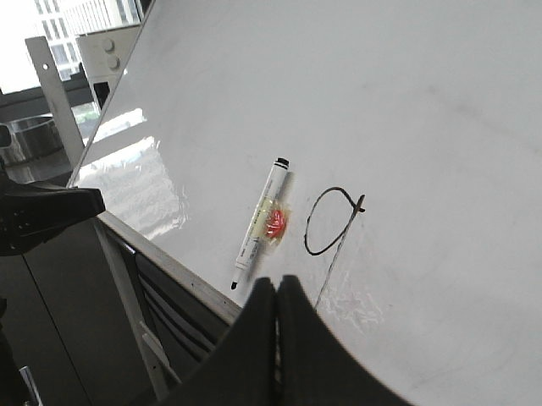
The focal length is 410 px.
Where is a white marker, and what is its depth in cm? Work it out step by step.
Location: (275, 179)
Endpoints: (234, 288), (283, 158)
Size in the image = √((283 − 234)² + (288 − 158)²) = 139 px
True size ≈ 13.7 cm
Distance from the camera = focal length × true size ÷ size in the image = 410 × 13.7 ÷ 139 = 40.4 cm
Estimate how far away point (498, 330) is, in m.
0.26
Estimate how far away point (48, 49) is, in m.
0.80
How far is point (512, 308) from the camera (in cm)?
25.8
